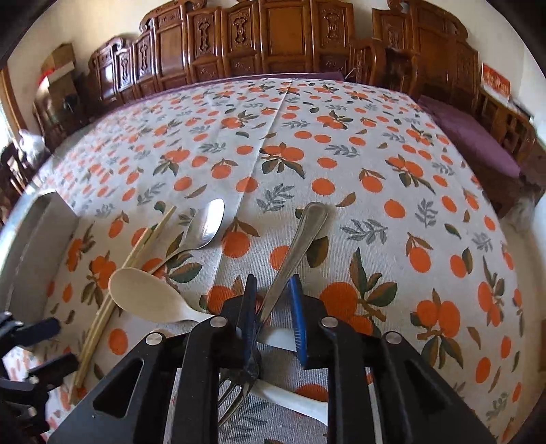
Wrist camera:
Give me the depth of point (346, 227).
152 mm.
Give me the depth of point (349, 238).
147 mm.
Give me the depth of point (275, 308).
124 mm.
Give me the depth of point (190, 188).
193 mm.
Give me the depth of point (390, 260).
133 mm.
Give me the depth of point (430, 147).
218 mm.
